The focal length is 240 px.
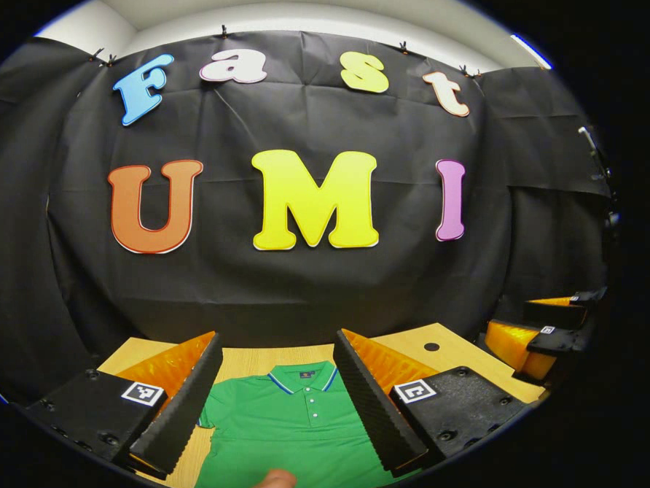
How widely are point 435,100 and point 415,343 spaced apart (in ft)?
3.148

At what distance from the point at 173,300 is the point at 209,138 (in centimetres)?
53.6

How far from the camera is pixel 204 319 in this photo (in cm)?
55.9

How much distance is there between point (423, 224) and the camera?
656 millimetres

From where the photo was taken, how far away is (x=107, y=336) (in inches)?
18.60

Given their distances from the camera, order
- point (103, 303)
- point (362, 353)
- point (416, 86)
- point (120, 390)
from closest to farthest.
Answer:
point (120, 390) → point (362, 353) → point (103, 303) → point (416, 86)

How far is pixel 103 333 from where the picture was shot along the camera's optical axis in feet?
1.519

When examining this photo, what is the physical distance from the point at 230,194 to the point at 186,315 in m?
0.408

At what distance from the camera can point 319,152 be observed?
1.998 feet

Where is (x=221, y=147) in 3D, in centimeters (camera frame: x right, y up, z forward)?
(-27.6, 31.0, 55.4)

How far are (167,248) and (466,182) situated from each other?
95.9 cm

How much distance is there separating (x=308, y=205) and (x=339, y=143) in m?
0.235

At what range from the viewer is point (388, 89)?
64.1 centimetres

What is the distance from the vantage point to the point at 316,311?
0.626 m

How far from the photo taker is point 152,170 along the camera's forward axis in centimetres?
50.3

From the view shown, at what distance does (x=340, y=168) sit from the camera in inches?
24.39

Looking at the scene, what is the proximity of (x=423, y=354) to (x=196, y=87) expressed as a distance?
116.4 cm

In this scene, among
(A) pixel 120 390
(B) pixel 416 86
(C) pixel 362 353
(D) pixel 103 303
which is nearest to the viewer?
(A) pixel 120 390

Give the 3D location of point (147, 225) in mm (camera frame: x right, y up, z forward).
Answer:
(-484, 58, 505)

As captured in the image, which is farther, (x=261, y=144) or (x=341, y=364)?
(x=261, y=144)

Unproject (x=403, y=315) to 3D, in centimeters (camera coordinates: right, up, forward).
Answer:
(26.4, -25.9, 70.1)

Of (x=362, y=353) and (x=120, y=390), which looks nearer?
(x=120, y=390)

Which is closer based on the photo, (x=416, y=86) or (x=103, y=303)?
(x=103, y=303)
